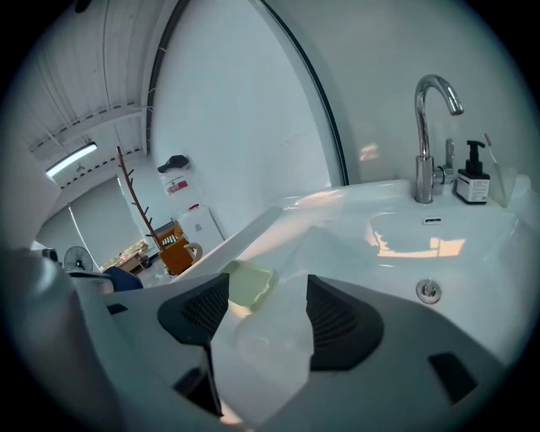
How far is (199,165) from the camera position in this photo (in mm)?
915

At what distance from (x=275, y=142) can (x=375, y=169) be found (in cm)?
39.1

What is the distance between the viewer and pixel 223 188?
0.83 meters

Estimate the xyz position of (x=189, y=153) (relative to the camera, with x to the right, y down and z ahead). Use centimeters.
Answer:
(-70.5, -52.8, 95.5)

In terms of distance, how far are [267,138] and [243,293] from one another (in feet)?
1.66

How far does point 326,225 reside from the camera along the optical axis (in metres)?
0.33

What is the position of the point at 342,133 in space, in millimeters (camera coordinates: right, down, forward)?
(280, -300, 396)

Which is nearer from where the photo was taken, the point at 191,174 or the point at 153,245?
the point at 191,174

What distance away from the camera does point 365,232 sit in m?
0.27

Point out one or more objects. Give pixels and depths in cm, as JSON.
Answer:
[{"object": "bar", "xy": [250, 283], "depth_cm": 21.1}]

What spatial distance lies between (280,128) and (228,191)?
529 mm

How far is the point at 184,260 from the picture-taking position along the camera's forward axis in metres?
1.54

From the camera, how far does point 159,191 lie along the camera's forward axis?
3.02 metres

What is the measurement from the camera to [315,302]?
0.247ft

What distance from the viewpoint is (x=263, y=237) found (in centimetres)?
36.6

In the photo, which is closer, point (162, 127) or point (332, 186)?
point (332, 186)

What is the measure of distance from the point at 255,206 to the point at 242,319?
0.58 metres

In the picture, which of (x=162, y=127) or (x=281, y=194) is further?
(x=162, y=127)
